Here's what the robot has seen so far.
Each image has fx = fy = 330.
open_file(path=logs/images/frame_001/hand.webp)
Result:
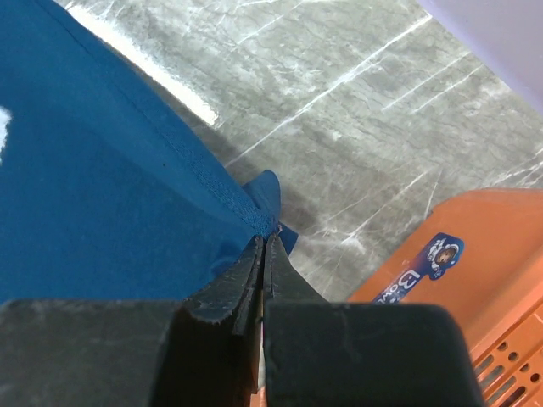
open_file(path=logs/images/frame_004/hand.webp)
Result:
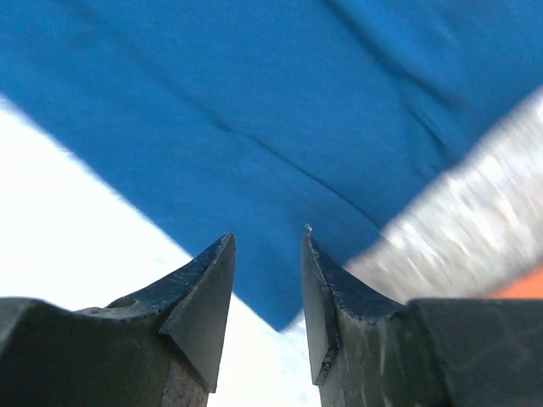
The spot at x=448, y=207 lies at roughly 21.5 centimetres from the camera.
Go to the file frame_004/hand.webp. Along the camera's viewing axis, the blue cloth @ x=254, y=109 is 19.5 centimetres out.
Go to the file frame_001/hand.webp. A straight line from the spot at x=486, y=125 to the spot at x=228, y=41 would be 24.0 centimetres long.
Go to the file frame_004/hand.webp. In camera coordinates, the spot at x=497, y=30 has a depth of 17.4 centimetres.
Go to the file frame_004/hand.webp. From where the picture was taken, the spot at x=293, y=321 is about 23.7 centimetres away.
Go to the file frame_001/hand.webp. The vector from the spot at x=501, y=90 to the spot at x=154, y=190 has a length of 31.3 centimetres.
